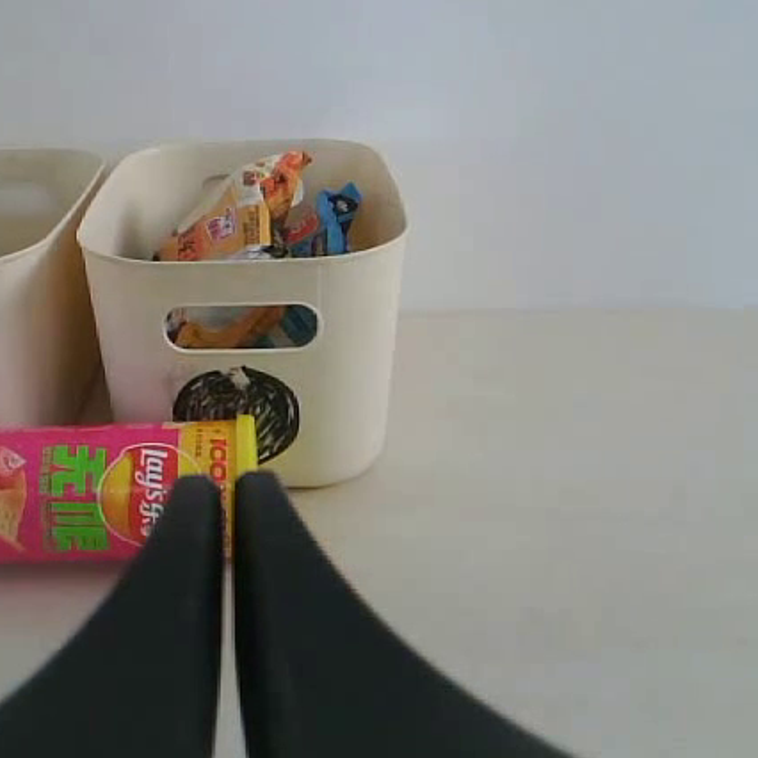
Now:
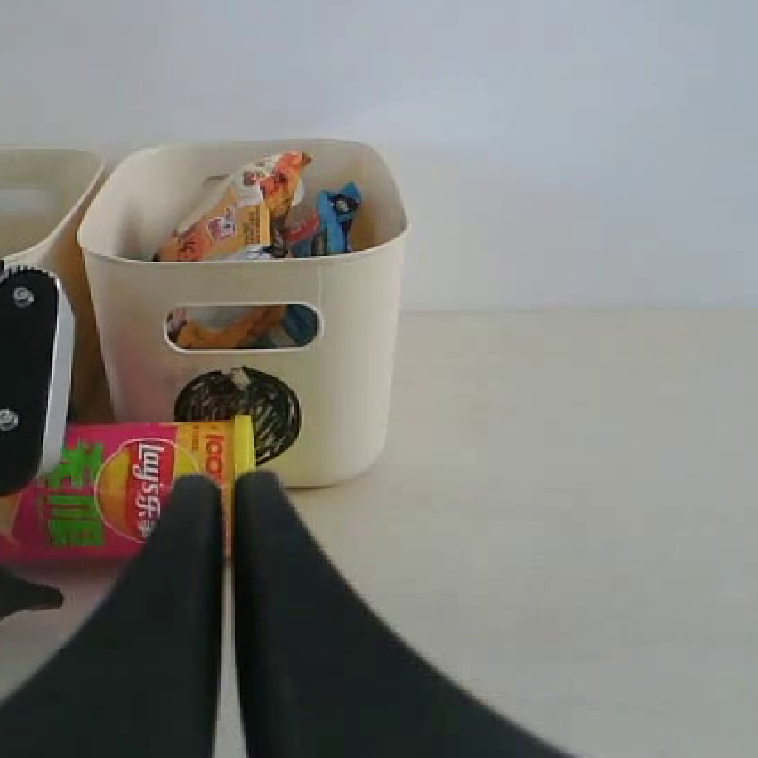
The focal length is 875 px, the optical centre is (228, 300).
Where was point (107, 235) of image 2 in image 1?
[107, 235]
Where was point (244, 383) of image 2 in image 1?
[243, 383]
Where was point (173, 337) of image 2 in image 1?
[172, 337]
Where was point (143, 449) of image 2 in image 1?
[145, 455]
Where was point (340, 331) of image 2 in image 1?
[339, 331]
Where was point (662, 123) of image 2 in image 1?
[662, 124]
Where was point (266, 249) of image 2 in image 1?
[265, 250]
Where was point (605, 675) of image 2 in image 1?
[603, 675]
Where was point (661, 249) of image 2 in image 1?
[659, 250]
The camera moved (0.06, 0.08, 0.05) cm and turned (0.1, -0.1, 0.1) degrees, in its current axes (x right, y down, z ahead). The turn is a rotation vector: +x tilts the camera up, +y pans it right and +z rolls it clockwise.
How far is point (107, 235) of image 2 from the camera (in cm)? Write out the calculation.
Same point in image 1: (107, 235)
Lens distortion: small
With the camera's turn undone = (107, 235) rotated by (-0.1, 0.1, -0.1) degrees = (108, 237)
Shift in y = 237 − 235 = 2 px, too small to triangulate
Depth by eye ≈ 52.5 cm
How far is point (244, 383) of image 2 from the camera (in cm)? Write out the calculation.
Same point in image 1: (243, 383)
Lens distortion: small
With the camera's turn undone = (243, 383) rotated by (-0.1, 0.1, -0.1) degrees = (245, 385)
Shift in y = 385 − 383 = 2 px, too small to triangulate
Depth by eye ≈ 45.5 cm
